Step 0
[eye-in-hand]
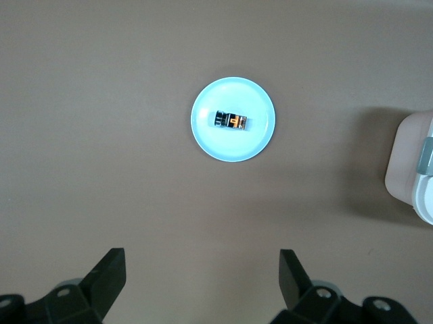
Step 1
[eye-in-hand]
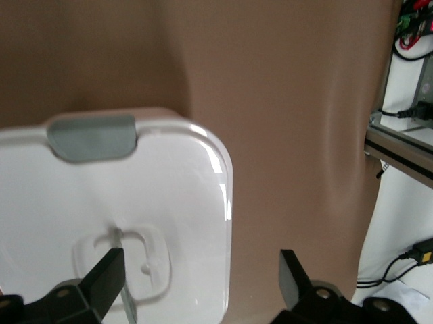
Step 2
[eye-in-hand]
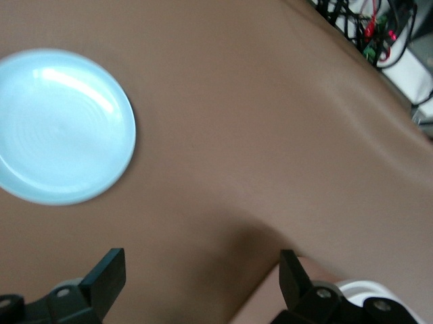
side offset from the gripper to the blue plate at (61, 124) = left 0.19 m
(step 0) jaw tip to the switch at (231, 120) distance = 0.43 m
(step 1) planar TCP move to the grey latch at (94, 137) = left 0.09 m, up 0.08 m
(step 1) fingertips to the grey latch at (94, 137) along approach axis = 0.05 m
